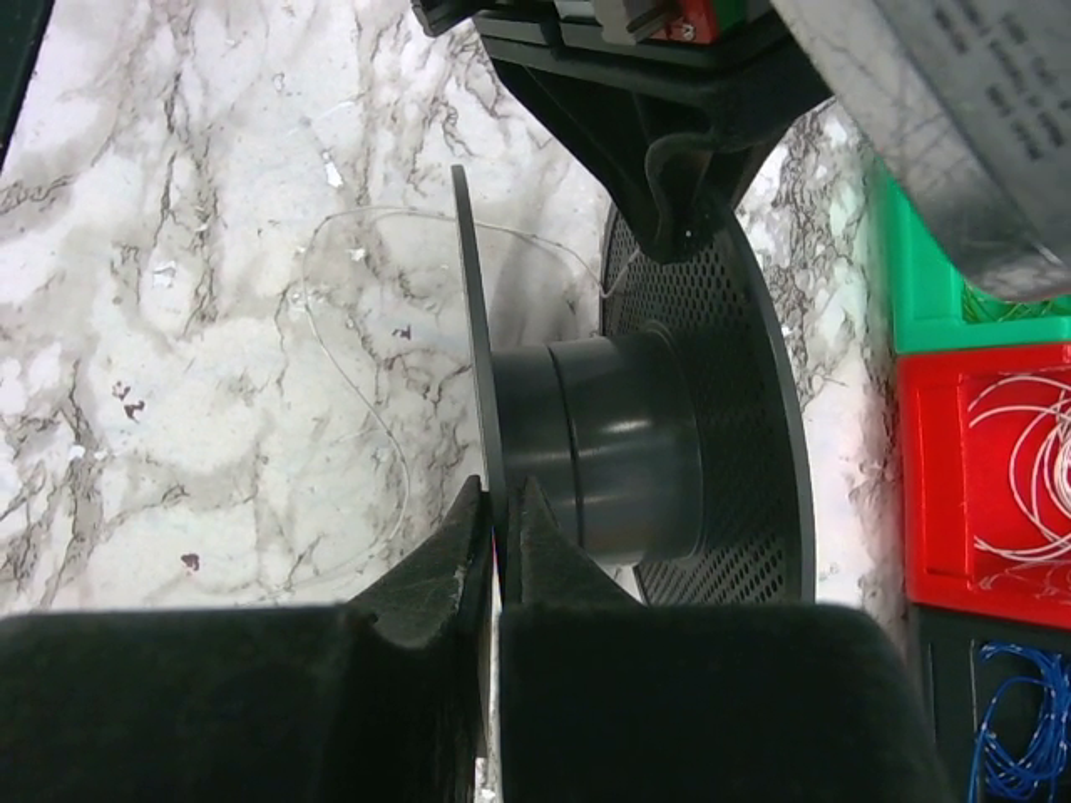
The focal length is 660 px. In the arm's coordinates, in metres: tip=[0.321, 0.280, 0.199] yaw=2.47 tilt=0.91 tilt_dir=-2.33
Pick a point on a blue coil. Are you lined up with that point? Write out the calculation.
Blue coil: pixel (1021, 736)
Spot straight below the gripper: (495, 460)
Error right in the picture ≈ 0.274 m
Error up in the picture ≈ -0.152 m
Picture right, in the arm's axes = (cos(yaw), sin(yaw)) = (cos(2.47), sin(2.47)) = (-0.783, 0.622)
Picture up, in the arm's axes = (-sin(yaw), cos(yaw)) = (-0.622, -0.783)
Move = error right * picture right + error up * picture up = 0.274 * (-0.783, 0.622) + (-0.152) * (-0.622, -0.783) = (-0.120, 0.289) m
New position = tip + move = (0.321, 0.280) + (-0.120, 0.289) = (0.201, 0.569) m
Distance to move = sqrt((-0.120)^2 + 0.289^2) = 0.313 m
Lined up (within 0.02 m)? 0.313 >= 0.02, so no
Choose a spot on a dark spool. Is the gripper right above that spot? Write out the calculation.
Dark spool: pixel (611, 442)
Spot straight below the gripper: (495, 460)
Error right in the picture ≈ 0.030 m
Error up in the picture ≈ 0.011 m
Picture right, in the arm's axes = (cos(yaw), sin(yaw)) = (cos(2.47), sin(2.47)) = (-0.783, 0.622)
Picture up, in the arm's axes = (-sin(yaw), cos(yaw)) = (-0.622, -0.783)
Move = error right * picture right + error up * picture up = 0.030 * (-0.783, 0.622) + 0.011 * (-0.622, -0.783) = (-0.030, 0.010) m
New position = tip + move = (0.321, 0.280) + (-0.030, 0.010) = (0.291, 0.290) m
Distance to move = sqrt((-0.030)^2 + 0.010^2) = 0.032 m
Lined up (within 0.02 m)? 0.032 >= 0.02, so no
